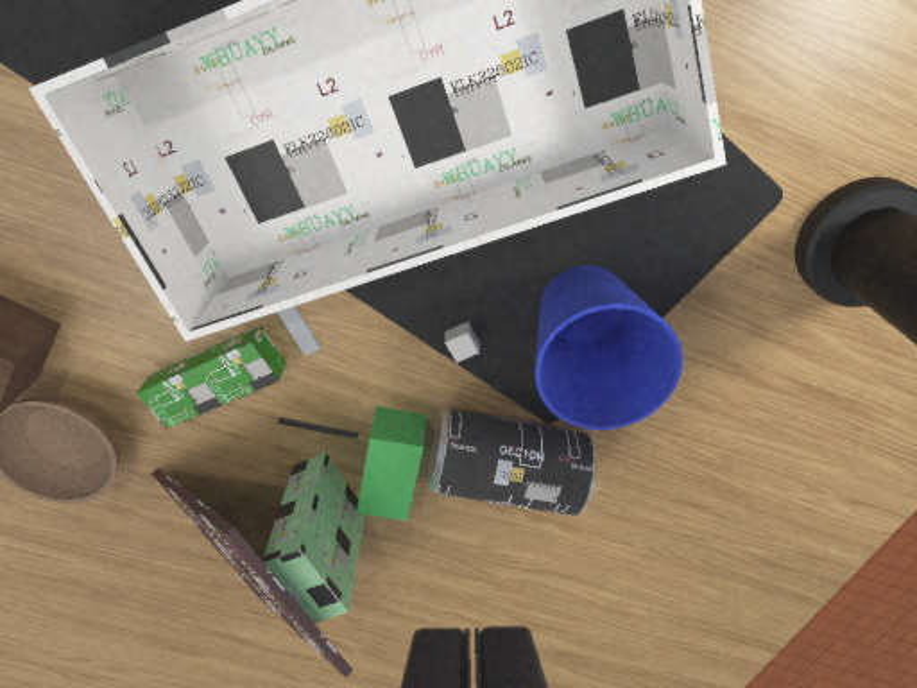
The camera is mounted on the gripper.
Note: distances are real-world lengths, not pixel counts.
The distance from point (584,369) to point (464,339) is 8.9 cm.
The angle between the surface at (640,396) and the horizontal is 81 degrees.
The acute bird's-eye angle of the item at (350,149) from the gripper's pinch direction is 17 degrees.
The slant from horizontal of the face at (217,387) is 0 degrees.
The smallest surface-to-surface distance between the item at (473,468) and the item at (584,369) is 5.8 cm.
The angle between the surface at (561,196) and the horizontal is 90 degrees.
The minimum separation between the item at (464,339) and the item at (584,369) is 4.7 cm.
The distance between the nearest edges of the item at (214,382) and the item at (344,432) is 4.1 cm.
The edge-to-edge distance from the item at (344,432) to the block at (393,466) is 1.0 cm.
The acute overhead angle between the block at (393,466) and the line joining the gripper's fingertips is 76 degrees.
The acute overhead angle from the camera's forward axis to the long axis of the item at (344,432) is 75 degrees.
